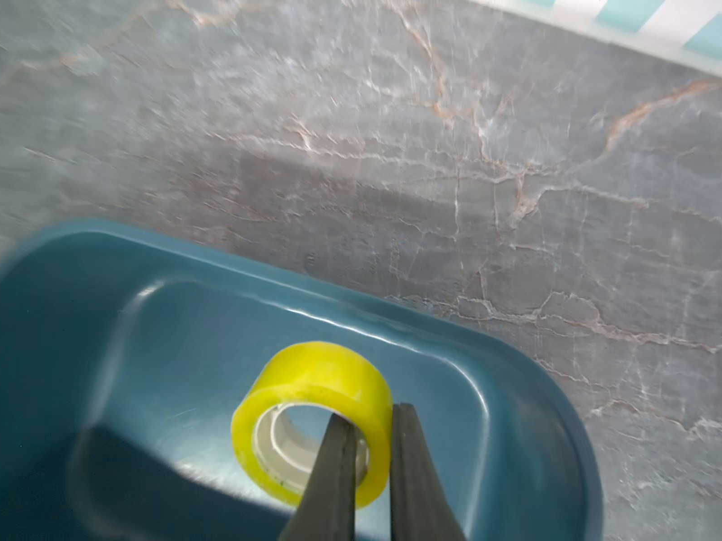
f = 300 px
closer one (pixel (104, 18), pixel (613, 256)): pixel (613, 256)
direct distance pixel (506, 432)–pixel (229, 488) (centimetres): 14.5
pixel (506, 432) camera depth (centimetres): 14.9
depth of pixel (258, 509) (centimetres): 16.2
